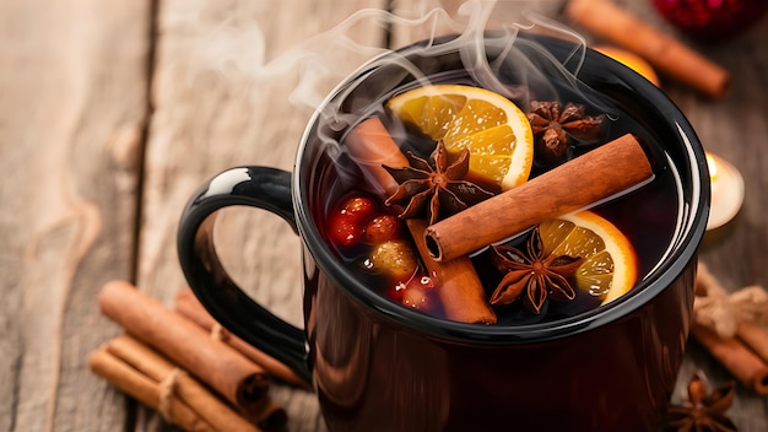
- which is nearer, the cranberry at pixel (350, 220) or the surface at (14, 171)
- The cranberry at pixel (350, 220) is nearer.
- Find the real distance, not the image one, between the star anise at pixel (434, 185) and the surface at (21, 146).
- 19.2 centimeters or so.
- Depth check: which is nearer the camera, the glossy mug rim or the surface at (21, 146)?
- That's the glossy mug rim.
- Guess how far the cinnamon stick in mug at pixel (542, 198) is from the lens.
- It's roughly 38.6 centimeters from the lens.
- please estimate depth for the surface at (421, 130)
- Somewhere near 41.2 centimeters.
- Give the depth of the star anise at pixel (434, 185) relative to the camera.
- Maybe 38.7 centimeters.
